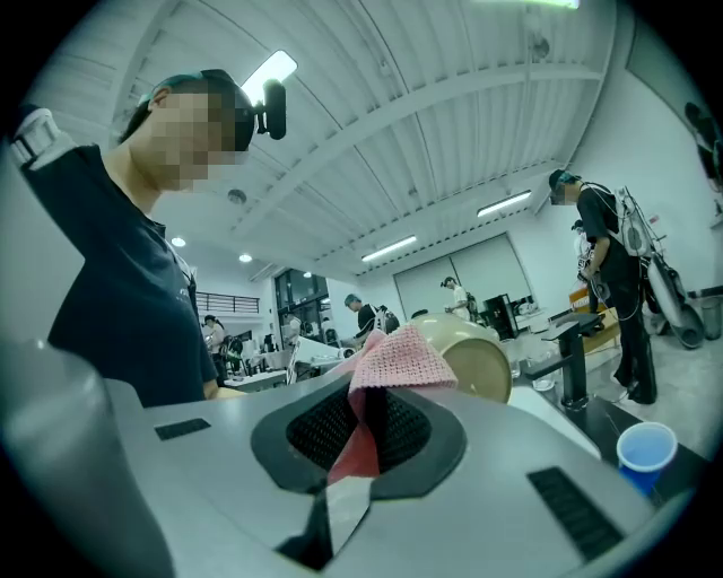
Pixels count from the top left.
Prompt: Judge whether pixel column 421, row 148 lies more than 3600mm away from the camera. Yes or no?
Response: no

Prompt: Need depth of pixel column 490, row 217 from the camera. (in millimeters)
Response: Pixel column 490, row 217 is at a depth of 3454mm.

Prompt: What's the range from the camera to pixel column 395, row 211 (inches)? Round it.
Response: From the viewpoint of this photo, pixel column 395, row 211 is 112in away.

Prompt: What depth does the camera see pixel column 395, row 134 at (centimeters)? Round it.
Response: Along the camera's viewing axis, pixel column 395, row 134 is 148cm out.

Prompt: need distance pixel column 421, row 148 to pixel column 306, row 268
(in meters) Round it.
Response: Pixel column 421, row 148 and pixel column 306, row 268 sit about 3.03m from each other.

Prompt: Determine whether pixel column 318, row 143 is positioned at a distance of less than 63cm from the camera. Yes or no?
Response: no

